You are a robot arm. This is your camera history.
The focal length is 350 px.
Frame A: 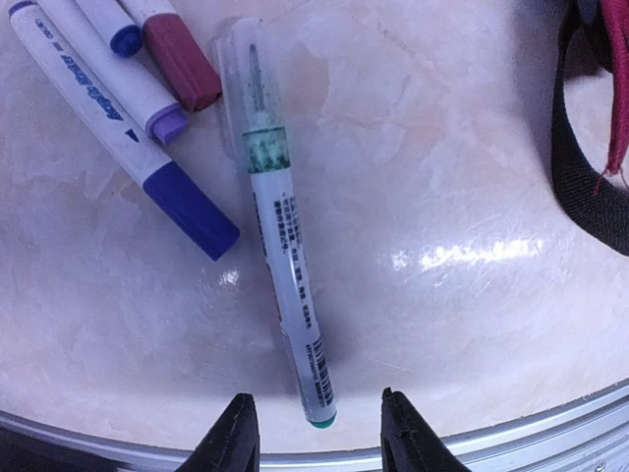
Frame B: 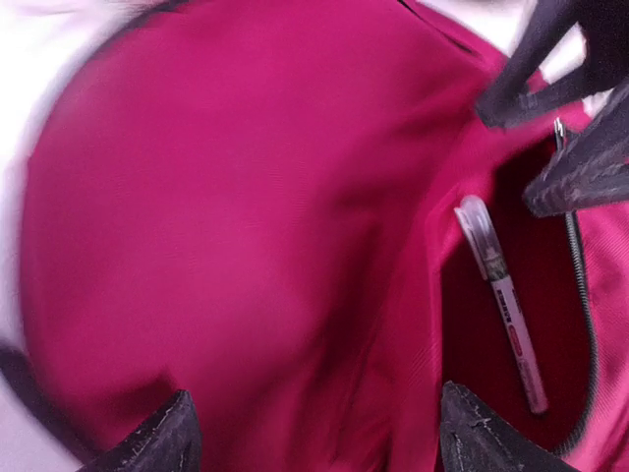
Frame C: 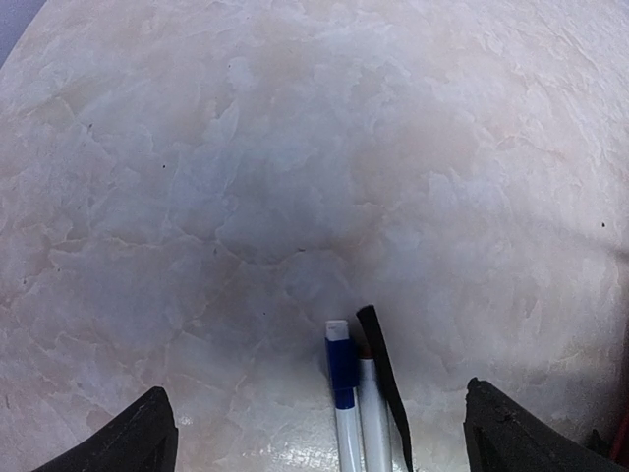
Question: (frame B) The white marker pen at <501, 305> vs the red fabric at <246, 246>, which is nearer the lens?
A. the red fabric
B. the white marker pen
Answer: A

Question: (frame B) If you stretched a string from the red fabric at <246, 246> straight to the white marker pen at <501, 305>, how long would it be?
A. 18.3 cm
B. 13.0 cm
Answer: B

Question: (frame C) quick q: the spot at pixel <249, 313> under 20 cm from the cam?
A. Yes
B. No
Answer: A

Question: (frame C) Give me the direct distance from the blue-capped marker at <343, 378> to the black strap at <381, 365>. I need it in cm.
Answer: 2.3 cm

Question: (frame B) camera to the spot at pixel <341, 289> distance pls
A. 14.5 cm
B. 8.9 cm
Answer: A

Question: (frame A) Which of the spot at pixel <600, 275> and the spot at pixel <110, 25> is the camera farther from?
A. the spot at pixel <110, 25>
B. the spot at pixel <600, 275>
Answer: B

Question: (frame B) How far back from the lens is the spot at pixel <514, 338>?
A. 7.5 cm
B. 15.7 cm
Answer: B

